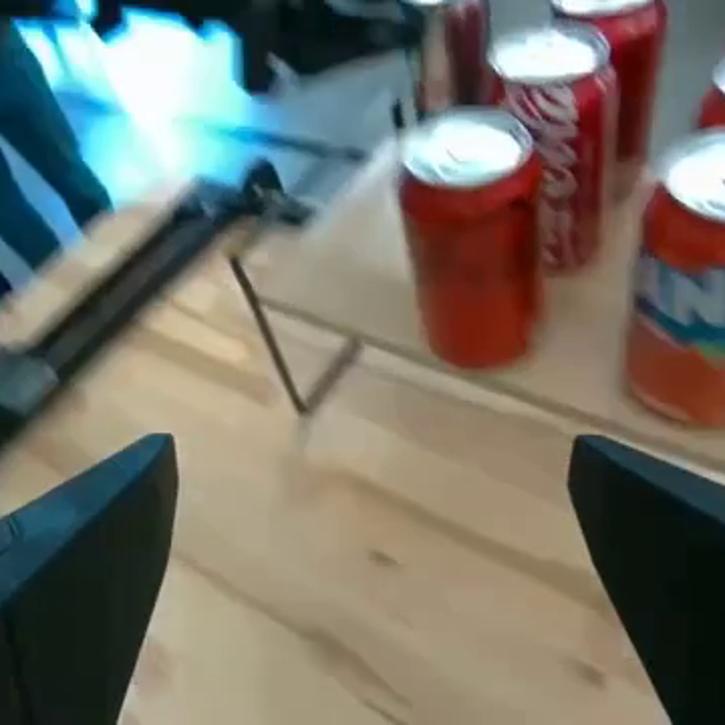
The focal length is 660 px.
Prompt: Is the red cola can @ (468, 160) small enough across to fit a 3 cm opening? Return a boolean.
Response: false

